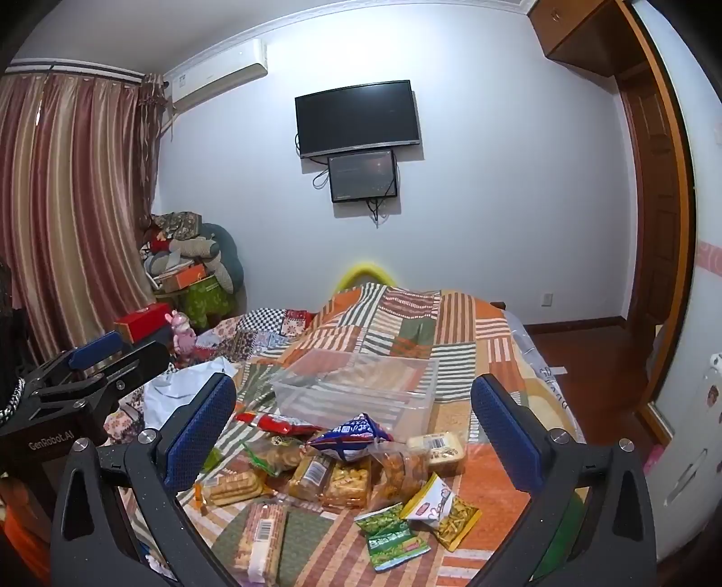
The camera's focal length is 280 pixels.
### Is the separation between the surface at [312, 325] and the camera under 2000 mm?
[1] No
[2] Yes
2

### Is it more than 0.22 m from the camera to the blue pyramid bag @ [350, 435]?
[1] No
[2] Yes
2

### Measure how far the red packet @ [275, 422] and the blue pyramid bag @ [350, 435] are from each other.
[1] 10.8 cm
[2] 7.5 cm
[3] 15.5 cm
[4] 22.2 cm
1

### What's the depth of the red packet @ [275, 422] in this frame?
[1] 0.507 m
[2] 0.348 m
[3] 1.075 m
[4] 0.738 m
2

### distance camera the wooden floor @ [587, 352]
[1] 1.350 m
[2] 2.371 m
1

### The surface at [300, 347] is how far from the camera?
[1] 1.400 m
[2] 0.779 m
2

